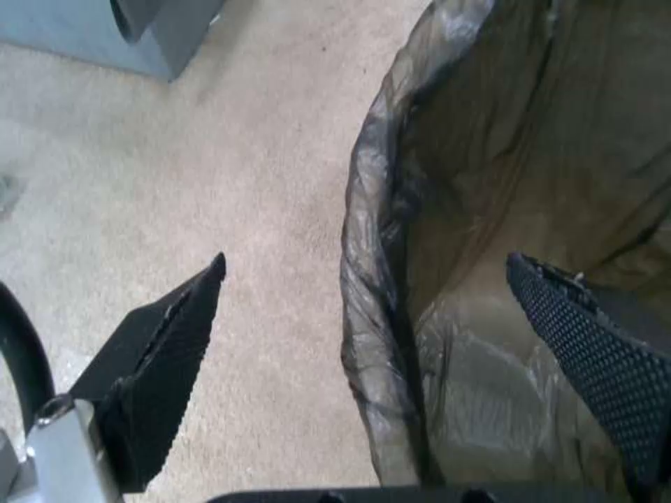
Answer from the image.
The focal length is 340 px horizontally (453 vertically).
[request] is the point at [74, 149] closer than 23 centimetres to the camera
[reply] no
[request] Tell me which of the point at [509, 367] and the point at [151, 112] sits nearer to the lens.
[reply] the point at [509, 367]
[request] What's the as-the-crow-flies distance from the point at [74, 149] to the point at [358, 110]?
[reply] 42.9 centimetres
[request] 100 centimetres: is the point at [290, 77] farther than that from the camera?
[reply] no
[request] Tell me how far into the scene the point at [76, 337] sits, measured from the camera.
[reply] 41.0 centimetres
